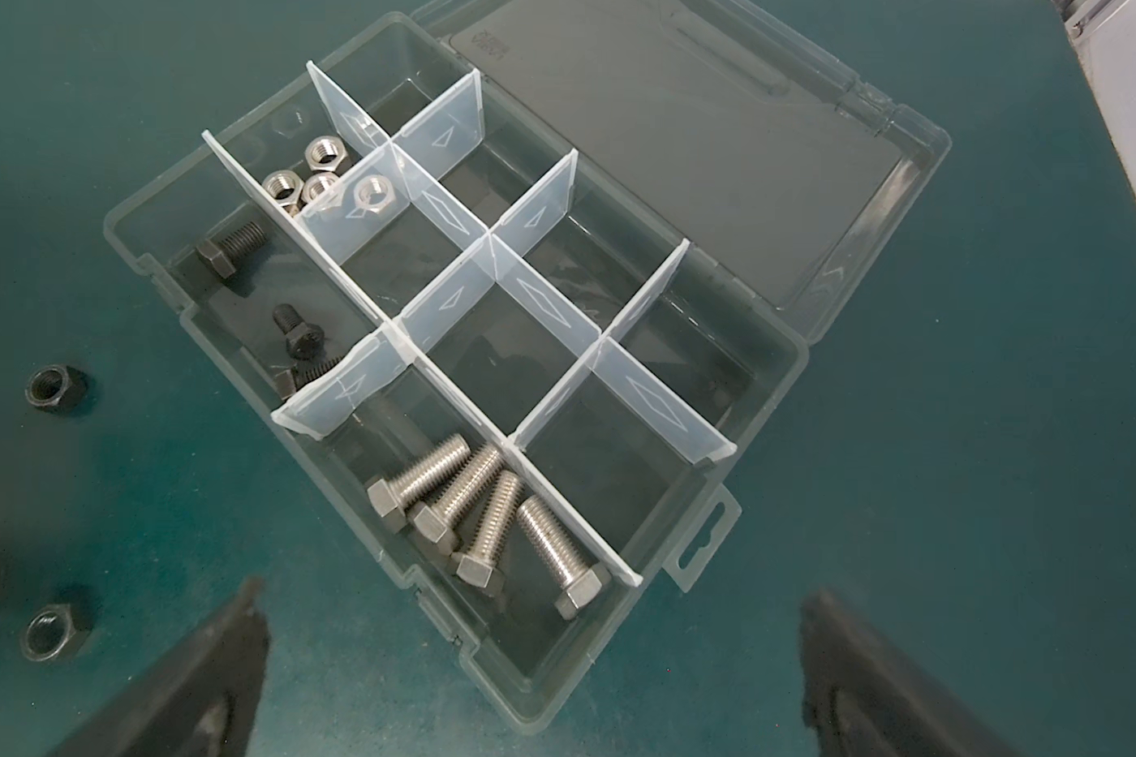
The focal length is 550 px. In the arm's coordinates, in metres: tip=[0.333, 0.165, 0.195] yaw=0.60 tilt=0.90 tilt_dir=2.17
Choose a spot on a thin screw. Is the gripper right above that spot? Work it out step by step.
Thin screw: at (477, 564)
Spot straight below the gripper: (521, 600)
Gap right in the picture ≈ -0.020 m
Gap up in the picture ≈ 0.015 m
Picture right, in the arm's axes = (cos(yaw), sin(yaw)) = (cos(0.60), sin(0.60)) = (0.825, 0.565)
Picture up, in the arm's axes = (-sin(yaw), cos(yaw)) = (-0.565, 0.825)
Move = gap right × picture right + gap up × picture up = -0.020 × (0.825, 0.565) + 0.015 × (-0.565, 0.825) = (-0.025, 0.001) m
Goal = tip + move = (0.333, 0.165) + (-0.025, 0.001) = (0.308, 0.166) m
Distance to move = √((-0.025)² + 0.001²) = 0.025 m
Lined up (within 0.02 m)? 0.025 ≥ 0.02, so no
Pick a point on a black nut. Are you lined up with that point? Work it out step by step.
Black nut: at (55, 388)
Spot straight below the gripper: (521, 600)
Gap right in the picture ≈ -0.248 m
Gap up in the picture ≈ 0.097 m
Picture right, in the arm's axes = (cos(yaw), sin(yaw)) = (cos(0.60), sin(0.60)) = (0.825, 0.565)
Picture up, in the arm's axes = (-sin(yaw), cos(yaw)) = (-0.565, 0.825)
Move = gap right × picture right + gap up × picture up = -0.248 × (0.825, 0.565) + 0.097 × (-0.565, 0.825) = (-0.259, -0.060) m
Goal = tip + move = (0.333, 0.165) + (-0.259, -0.060) = (0.074, 0.105) m
Distance to move = √((-0.259)² + (-0.060)²) = 0.266 m
Lined up (within 0.02 m)? 0.266 ≥ 0.02, so no
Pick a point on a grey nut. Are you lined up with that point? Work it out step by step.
Grey nut: at (55, 631)
Spot straight below the gripper: (521, 600)
Gap right in the picture ≈ -0.213 m
Gap up in the picture ≈ -0.010 m
Picture right, in the arm's axes = (cos(yaw), sin(yaw)) = (cos(0.60), sin(0.60)) = (0.825, 0.565)
Picture up, in the arm's axes = (-sin(yaw), cos(yaw)) = (-0.565, 0.825)
Move = gap right × picture right + gap up × picture up = -0.213 × (0.825, 0.565) + (-0.010) × (-0.565, 0.825) = (-0.170, -0.129) m
Goal = tip + move = (0.333, 0.165) + (-0.170, -0.129) = (0.163, 0.036) m
Distance to move = √((-0.170)² + (-0.129)²) = 0.213 m
Lined up (within 0.02 m)? 0.213 ≥ 0.02, so no
